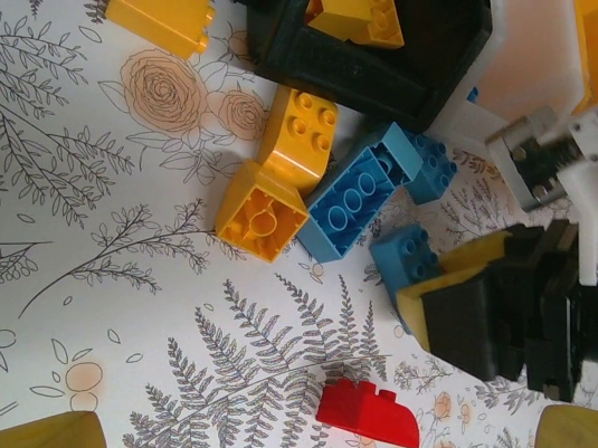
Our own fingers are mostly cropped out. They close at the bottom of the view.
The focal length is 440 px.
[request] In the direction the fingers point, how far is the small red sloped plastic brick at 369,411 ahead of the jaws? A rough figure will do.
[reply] It's 9 cm.
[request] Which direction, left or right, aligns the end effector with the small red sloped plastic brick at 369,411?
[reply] Right, as far as I can tell.
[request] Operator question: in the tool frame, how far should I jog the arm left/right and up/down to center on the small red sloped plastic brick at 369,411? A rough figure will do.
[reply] Shift 3 cm right and 8 cm down.
